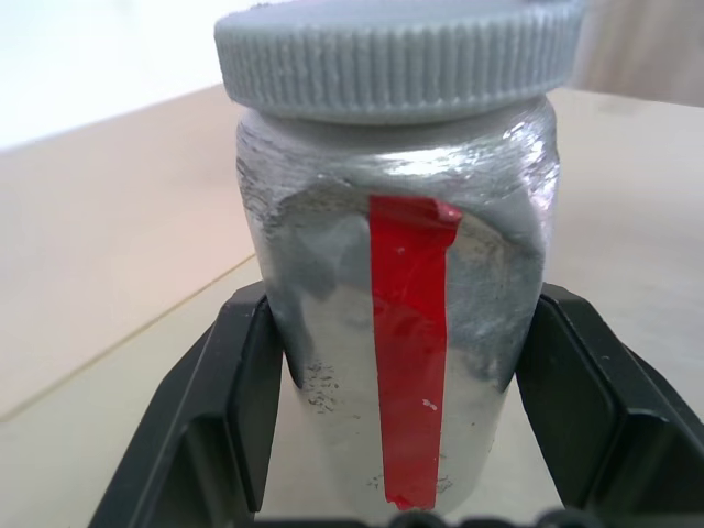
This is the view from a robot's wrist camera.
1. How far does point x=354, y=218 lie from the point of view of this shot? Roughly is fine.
2 inches
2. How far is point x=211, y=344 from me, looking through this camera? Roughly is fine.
3 inches
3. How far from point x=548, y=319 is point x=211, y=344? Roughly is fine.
2 inches
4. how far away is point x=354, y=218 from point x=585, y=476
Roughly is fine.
2 inches
